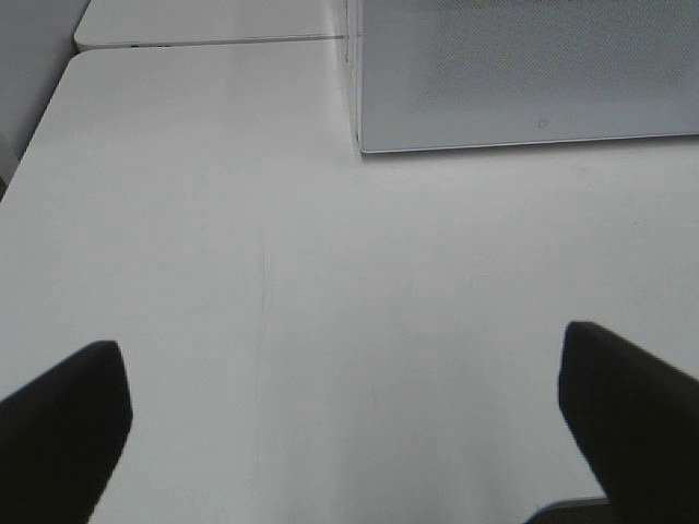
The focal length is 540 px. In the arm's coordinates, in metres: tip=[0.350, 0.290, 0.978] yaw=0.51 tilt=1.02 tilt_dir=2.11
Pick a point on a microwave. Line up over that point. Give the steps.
Microwave: pixel (524, 78)
Going straight down, the gripper lands: below the image
Gap right in the image ≈ 0.155 m
Gap up in the image ≈ 0.363 m
Image right, in the arm's axes = (cos(yaw), sin(yaw)) = (cos(0.51), sin(0.51)) = (0.873, 0.488)
Image up, in the arm's axes = (-sin(yaw), cos(yaw)) = (-0.488, 0.873)
Move = gap right × image right + gap up × image up = 0.155 × (0.873, 0.488) + 0.363 × (-0.488, 0.873) = (-0.042, 0.393) m
New position = tip + move = (0.350, 0.290) + (-0.042, 0.393) = (0.308, 0.683) m
Distance to move = √((-0.042)² + 0.393²) = 0.395 m
Already lined up (within 0.02 m)? 0.395 ≥ 0.02, so no
